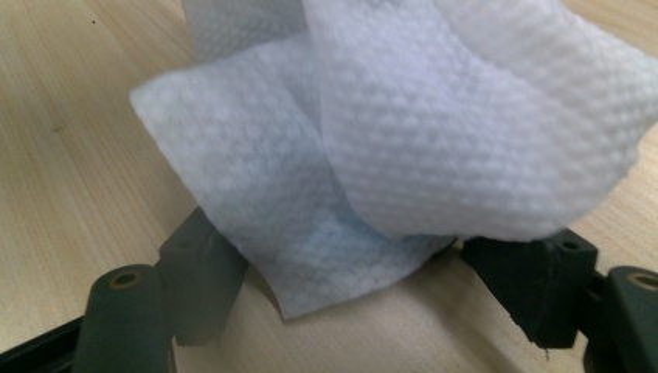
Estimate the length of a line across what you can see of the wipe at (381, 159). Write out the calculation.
True size: about 8.7 cm
Opposite edges: (168, 159), (635, 159)
Size in pixels = 635 - 168 = 467 px
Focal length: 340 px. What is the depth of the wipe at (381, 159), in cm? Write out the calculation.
Distance = focal length * true size / size in pixels = 340 * 8.7 / 467 = 6.3 cm
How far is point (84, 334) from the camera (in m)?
0.050
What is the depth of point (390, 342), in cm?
9.2
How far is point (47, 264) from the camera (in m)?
0.104
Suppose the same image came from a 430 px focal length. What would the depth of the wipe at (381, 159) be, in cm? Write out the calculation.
Distance = focal length * true size / size in pixels = 430 * 8.7 / 467 = 8.0 cm
